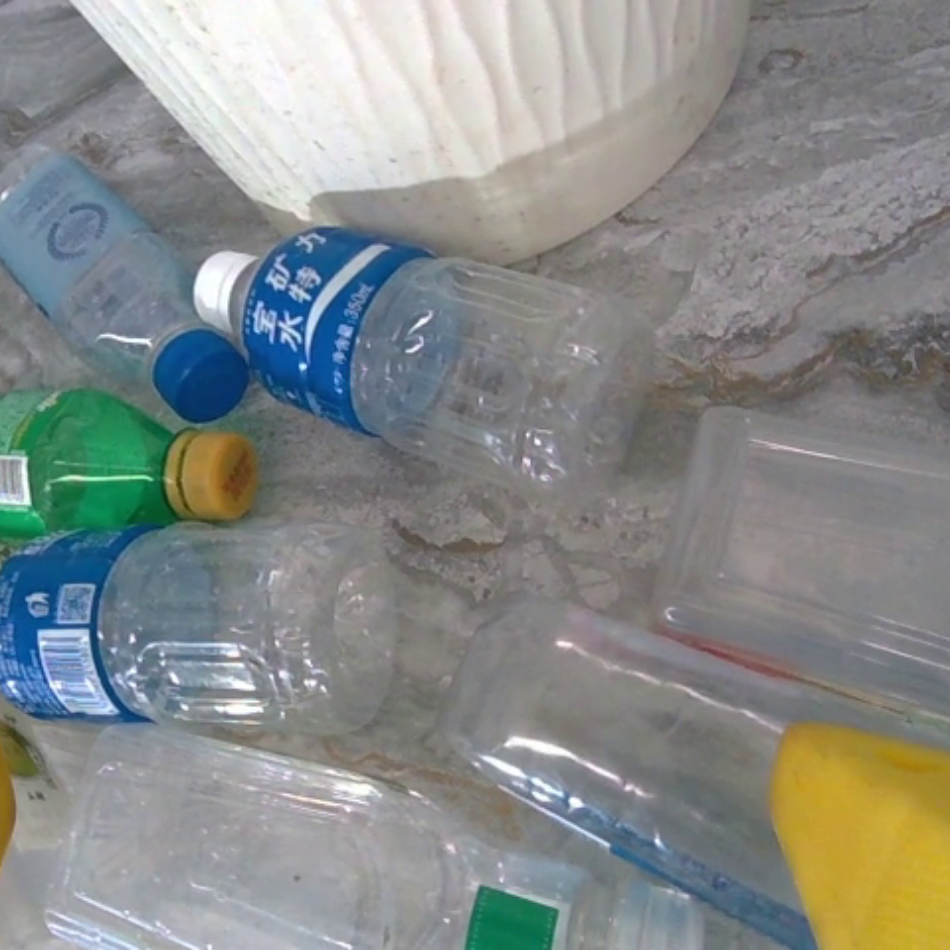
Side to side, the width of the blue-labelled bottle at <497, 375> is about 57 millimetres.
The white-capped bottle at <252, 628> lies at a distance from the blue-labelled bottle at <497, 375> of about 93 millimetres.
